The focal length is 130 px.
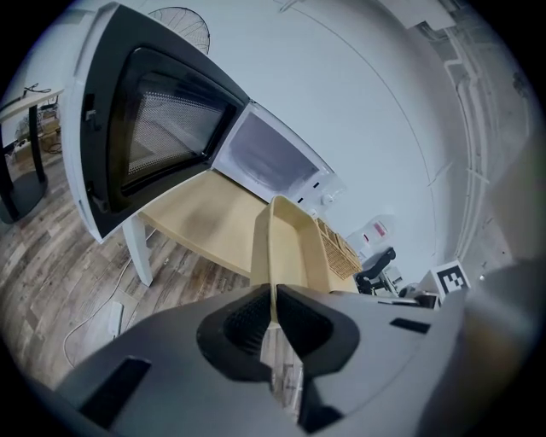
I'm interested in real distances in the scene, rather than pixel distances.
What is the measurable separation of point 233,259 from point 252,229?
12.4 cm

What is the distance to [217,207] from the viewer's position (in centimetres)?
33.6

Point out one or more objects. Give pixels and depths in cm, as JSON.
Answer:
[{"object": "container", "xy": [290, 248], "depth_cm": 19.6}]

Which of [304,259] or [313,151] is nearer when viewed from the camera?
[304,259]

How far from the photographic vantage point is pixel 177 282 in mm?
706

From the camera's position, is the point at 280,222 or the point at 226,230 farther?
the point at 226,230

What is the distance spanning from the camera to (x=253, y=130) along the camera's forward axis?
0.35m

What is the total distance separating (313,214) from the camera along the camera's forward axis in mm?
486

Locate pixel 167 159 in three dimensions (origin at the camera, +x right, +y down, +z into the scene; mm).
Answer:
(-209, -120, 199)

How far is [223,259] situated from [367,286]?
8.781 feet

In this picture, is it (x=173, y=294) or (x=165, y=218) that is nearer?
(x=165, y=218)

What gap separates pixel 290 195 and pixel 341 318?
0.47 metres

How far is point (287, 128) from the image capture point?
34.5 centimetres

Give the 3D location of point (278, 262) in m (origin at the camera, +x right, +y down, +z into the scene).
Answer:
(0.007, 0.057, 0.167)

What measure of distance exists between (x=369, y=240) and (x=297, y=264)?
180.1 cm

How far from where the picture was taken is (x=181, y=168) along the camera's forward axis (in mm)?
252

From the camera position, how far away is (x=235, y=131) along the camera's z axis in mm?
354

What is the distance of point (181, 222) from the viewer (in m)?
0.24
